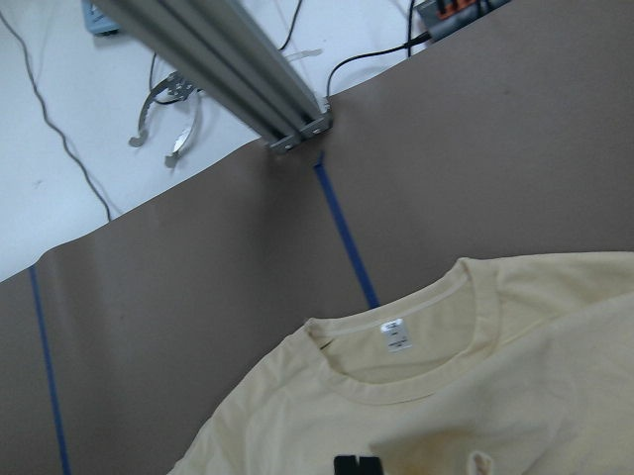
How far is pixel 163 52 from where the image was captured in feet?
1.014

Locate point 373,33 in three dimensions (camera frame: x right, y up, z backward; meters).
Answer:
(0.071, 0.258, -0.581)

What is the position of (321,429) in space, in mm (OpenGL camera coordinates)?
(3, -175, -413)

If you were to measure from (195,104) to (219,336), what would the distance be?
36.6 centimetres

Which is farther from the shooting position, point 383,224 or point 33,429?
point 33,429

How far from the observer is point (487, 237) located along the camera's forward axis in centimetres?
39.3

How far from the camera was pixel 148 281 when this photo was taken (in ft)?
1.692

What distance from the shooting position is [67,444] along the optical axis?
517 millimetres

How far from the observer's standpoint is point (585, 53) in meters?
0.390

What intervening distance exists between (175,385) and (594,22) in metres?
0.523

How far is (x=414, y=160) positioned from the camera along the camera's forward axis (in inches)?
16.85

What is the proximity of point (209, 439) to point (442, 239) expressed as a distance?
29.0 cm

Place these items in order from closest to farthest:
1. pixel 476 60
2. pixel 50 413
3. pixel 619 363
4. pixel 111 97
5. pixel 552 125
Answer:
pixel 619 363, pixel 552 125, pixel 476 60, pixel 50 413, pixel 111 97

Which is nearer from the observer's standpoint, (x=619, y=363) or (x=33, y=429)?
(x=619, y=363)

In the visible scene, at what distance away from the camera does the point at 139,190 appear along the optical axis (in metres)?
0.678

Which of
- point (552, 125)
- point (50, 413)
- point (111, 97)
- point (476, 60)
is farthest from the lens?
point (111, 97)

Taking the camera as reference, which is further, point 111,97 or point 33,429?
point 111,97

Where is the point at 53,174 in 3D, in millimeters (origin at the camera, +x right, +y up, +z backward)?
(-435, 101, -753)

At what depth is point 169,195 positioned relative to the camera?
525 mm

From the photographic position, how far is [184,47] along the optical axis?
31.0 cm

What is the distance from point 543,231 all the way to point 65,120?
29.33 inches

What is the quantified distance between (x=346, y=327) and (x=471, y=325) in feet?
0.360

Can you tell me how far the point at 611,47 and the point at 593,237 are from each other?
0.164m
